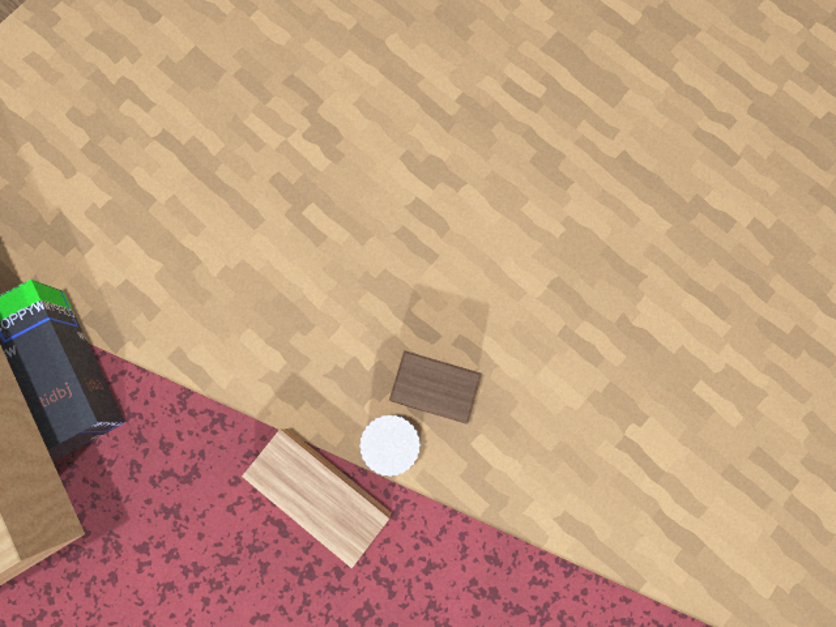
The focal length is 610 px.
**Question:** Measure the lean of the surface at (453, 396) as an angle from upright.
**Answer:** ~90°

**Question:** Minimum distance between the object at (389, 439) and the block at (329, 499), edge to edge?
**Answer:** ~0.5 inches

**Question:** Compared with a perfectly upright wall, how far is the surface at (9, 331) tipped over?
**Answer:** ~90°

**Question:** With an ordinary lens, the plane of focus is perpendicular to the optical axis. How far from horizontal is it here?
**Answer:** ~10°

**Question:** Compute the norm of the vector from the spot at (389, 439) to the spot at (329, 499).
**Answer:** ~1.7 inches

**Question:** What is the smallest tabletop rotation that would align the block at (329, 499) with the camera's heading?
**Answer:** ~52°

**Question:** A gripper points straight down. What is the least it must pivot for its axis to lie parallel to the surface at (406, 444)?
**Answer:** ~90°

